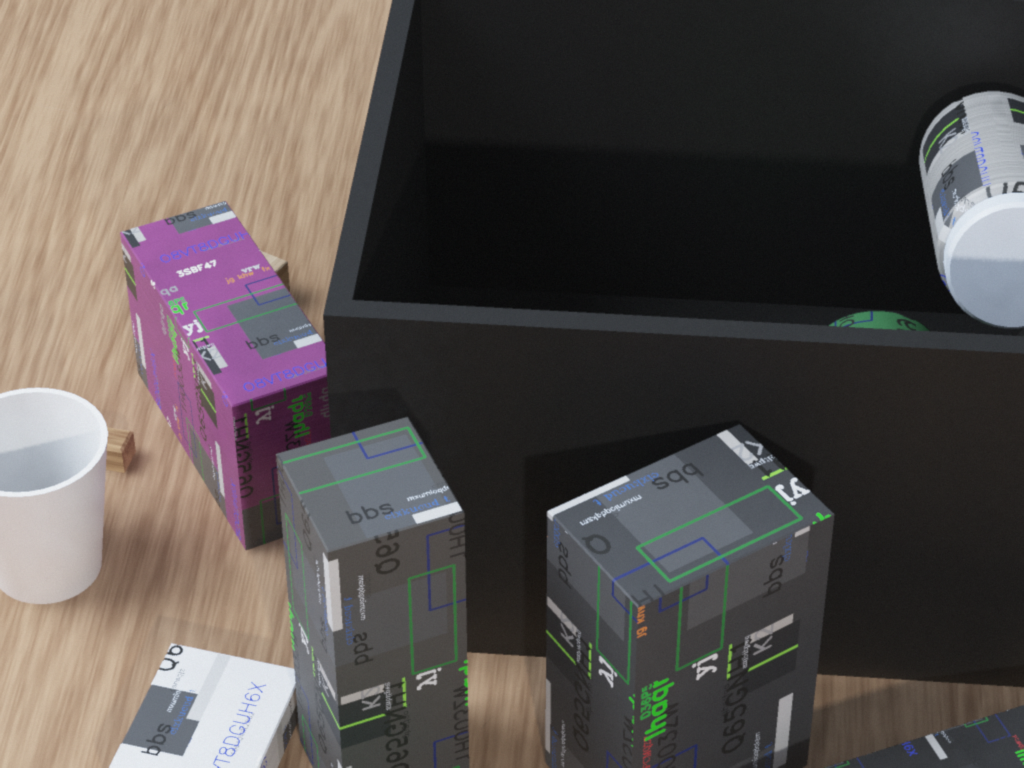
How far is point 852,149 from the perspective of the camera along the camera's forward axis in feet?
4.851

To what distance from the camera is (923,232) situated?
151.3cm

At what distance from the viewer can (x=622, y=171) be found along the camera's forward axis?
4.930 feet

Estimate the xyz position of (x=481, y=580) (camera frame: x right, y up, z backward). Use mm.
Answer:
(-15, -98, -1318)

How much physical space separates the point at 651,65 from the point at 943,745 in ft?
1.382

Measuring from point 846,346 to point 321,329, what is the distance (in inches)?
17.14

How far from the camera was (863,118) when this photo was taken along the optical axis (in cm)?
146.4

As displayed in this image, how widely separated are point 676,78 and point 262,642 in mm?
384

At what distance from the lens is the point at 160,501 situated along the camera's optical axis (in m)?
1.438

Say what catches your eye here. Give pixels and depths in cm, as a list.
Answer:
- box (225, 358): 136.8 cm
- block (119, 449): 144.3 cm

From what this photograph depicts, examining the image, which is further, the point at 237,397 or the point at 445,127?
the point at 445,127

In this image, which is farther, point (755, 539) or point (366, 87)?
point (366, 87)

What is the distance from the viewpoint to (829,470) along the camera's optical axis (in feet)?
4.097

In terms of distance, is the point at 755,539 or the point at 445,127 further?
the point at 445,127

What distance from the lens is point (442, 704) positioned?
122.7 centimetres

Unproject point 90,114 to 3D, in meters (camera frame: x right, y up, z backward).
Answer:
(-0.271, 0.173, -1.706)

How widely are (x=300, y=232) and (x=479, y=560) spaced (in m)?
0.371

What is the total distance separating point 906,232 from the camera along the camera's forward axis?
1.514 meters
